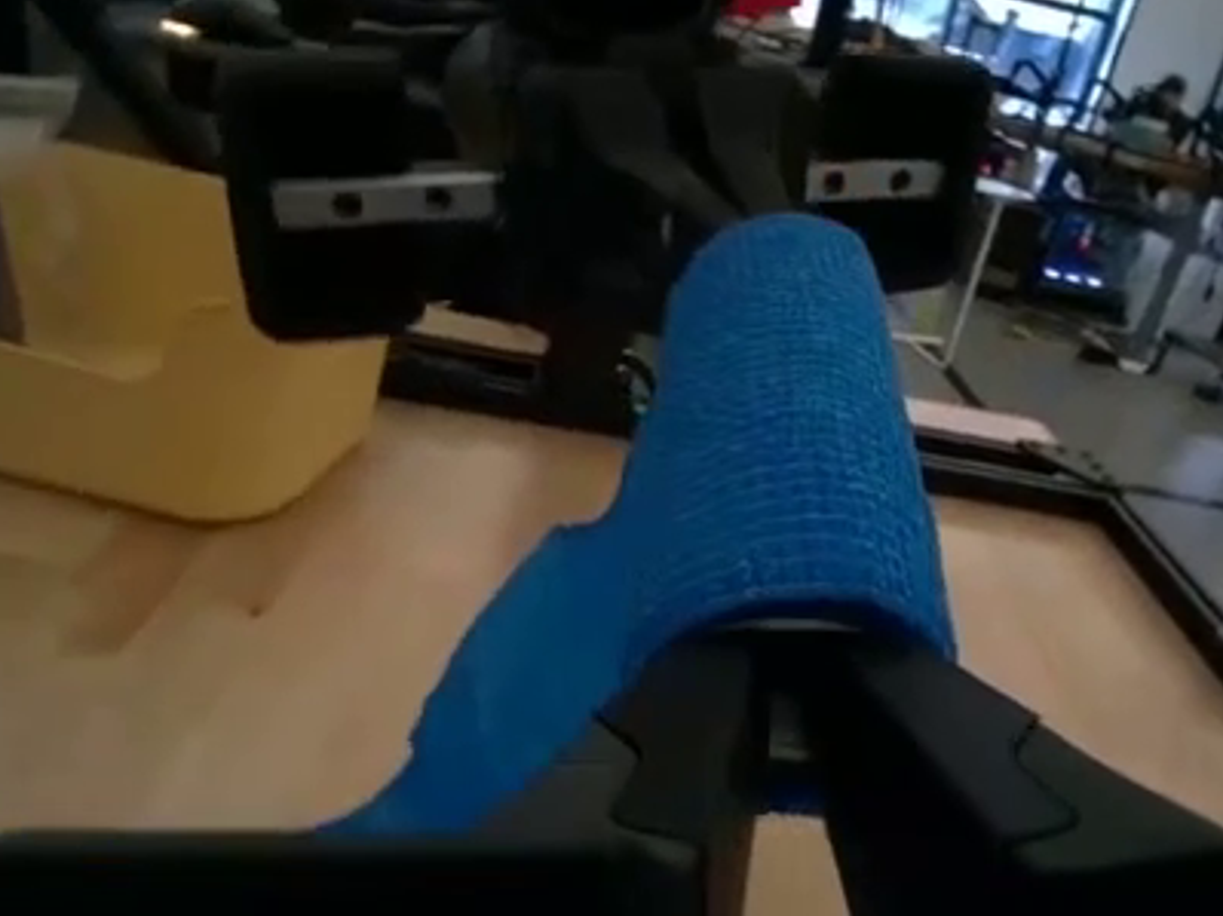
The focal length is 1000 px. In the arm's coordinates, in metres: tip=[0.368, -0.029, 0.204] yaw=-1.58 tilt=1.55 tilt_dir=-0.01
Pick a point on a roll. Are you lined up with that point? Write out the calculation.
Roll: pixel (783, 396)
Where the gripper would land, going straight down: (777, 632)
Error right in the image ≈ -0.004 m
Error up in the image ≈ 0.014 m
Image right, in the arm's axes = (cos(yaw), sin(yaw)) = (cos(-1.58), sin(-1.58)) = (-0.009, -1.000)
Image up, in the arm's axes = (-sin(yaw), cos(yaw)) = (1.000, -0.009)
Move = error right · image right + error up · image up = -0.004 · (-0.009, -1.000) + 0.014 · (1.000, -0.009) = (0.014, 0.004) m
New position = tip + move = (0.368, -0.029) + (0.014, 0.004) = (0.382, -0.025) m
Distance to move = √(0.014² + 0.004²) = 0.015 m
Lined up (within 0.02 m)? 0.015 < 0.02, so yes
